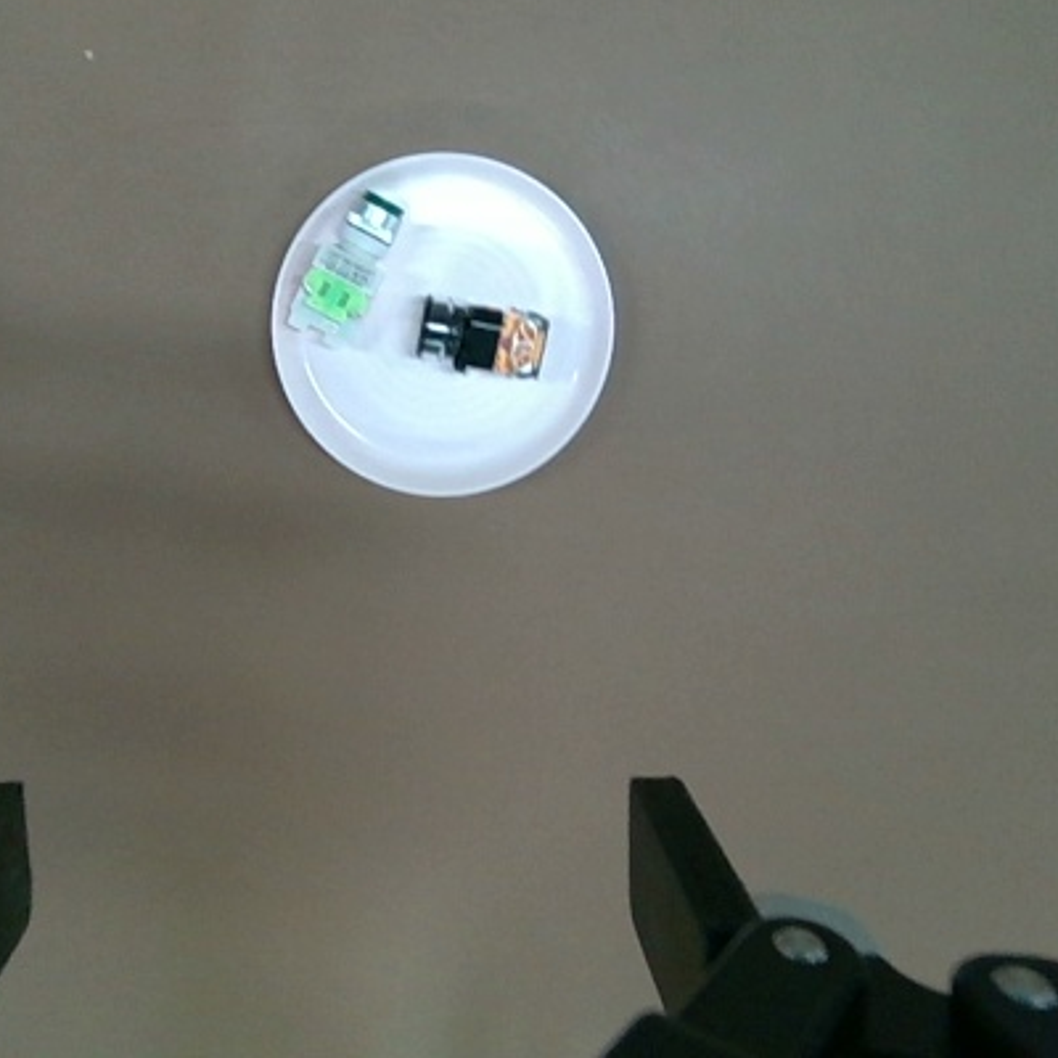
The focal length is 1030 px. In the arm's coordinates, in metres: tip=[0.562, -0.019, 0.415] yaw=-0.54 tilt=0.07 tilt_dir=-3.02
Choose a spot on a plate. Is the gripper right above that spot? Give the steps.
Plate: pixel (432, 429)
Spot straight below the gripper: (407, 418)
Offset right in the picture ≈ 0.014 m
Offset up in the picture ≈ -0.006 m
Picture right, in the arm's axes = (cos(yaw), sin(yaw)) = (cos(-0.54), sin(-0.54)) = (0.858, -0.514)
Picture up, in the arm's axes = (-sin(yaw), cos(yaw)) = (0.514, 0.858)
Move = offset right × picture right + offset up × picture up = 0.014 × (0.858, -0.514) + (-0.006) × (0.514, 0.858) = (0.009, -0.012) m
New position = tip + move = (0.562, -0.019) + (0.009, -0.012) = (0.571, -0.031) m
Distance to move = √(0.009² + (-0.012)²) = 0.015 m
Lined up (within 0.02 m)? 0.015 < 0.02, so yes
